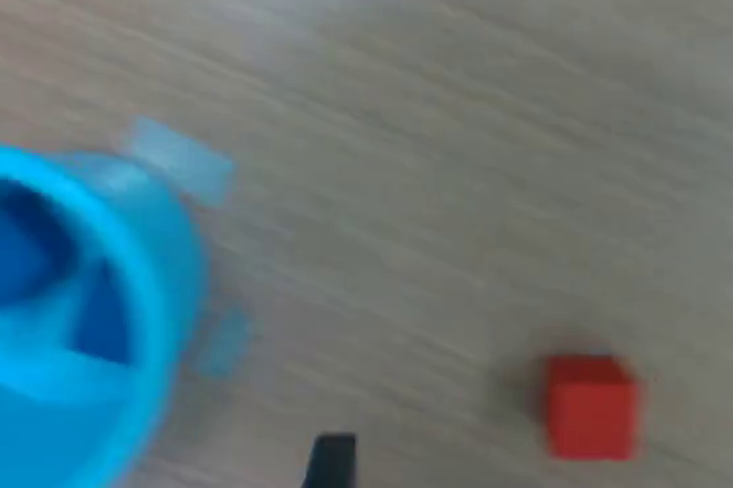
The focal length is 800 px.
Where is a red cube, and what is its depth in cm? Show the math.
Pixel: (593, 395)
Edges: (592, 356), (592, 459)
Span in pixels = 459 - 356 = 103 px
Physical span ≈ 3.3 cm
Depth = focal length × physical span / span in pixels = 800 × 3.3 / 103 = 25.6 cm
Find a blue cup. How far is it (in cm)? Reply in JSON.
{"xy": [81, 416], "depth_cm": 24.1}
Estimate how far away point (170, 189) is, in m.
0.263
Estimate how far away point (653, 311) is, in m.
0.273
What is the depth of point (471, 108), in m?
0.263
